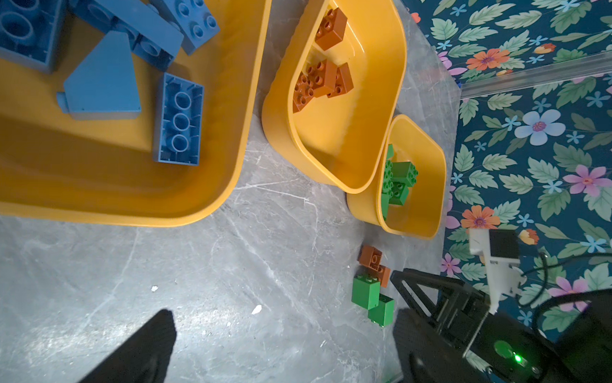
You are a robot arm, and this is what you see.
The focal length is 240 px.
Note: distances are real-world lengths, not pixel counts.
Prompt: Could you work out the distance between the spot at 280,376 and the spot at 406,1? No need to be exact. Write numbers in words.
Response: sixty-seven centimetres

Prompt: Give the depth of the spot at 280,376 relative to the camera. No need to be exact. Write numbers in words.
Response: thirty-one centimetres

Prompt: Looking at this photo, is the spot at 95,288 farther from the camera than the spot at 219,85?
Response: no

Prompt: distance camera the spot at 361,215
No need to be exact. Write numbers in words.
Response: thirty-seven centimetres

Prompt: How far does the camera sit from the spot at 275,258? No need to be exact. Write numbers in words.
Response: twenty-nine centimetres

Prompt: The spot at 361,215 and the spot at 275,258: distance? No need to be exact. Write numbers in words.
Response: fifteen centimetres

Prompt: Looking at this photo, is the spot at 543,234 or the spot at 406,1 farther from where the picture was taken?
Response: the spot at 543,234

